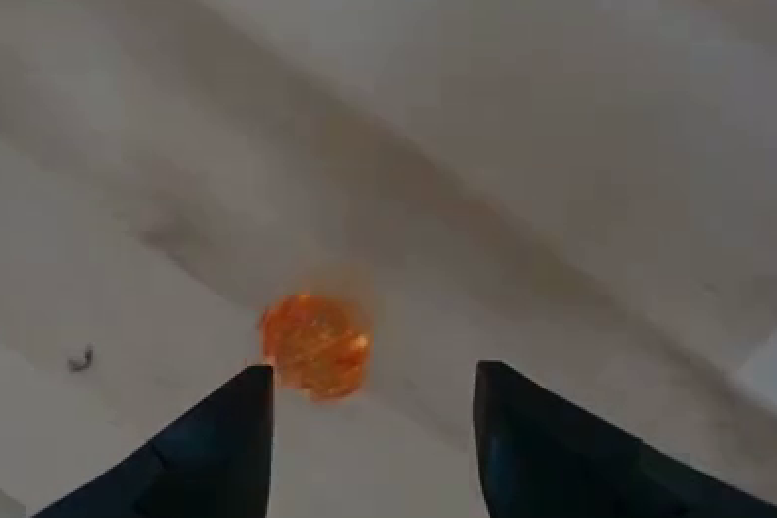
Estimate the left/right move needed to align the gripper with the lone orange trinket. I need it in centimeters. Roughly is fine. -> 1 centimetre to the left
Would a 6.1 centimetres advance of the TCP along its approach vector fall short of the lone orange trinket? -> no
